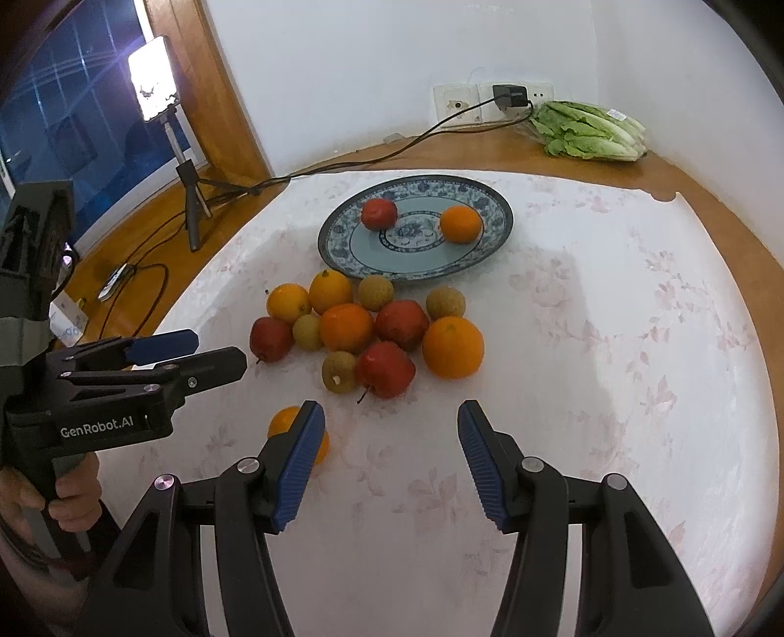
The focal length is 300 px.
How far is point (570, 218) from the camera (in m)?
0.243
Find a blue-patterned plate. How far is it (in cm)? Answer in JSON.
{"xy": [412, 251], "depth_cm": 24.7}
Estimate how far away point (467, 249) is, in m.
0.231
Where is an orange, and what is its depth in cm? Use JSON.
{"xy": [453, 343], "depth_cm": 15.6}
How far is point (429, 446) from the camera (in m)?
0.152
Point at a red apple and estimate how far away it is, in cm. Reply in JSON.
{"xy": [385, 368], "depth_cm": 15.8}
